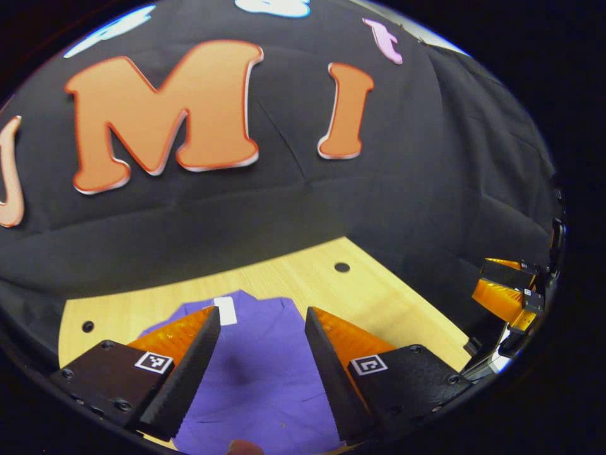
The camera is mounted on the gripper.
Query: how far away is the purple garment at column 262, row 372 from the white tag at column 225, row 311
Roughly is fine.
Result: 0.22 m
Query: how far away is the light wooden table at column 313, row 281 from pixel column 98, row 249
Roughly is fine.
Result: 0.61 m
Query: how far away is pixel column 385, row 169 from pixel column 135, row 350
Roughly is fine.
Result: 0.74 m
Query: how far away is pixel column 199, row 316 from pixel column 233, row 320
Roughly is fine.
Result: 0.39 m
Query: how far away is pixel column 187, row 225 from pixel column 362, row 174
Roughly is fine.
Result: 0.51 m
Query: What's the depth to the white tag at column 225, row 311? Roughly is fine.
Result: 0.46 m
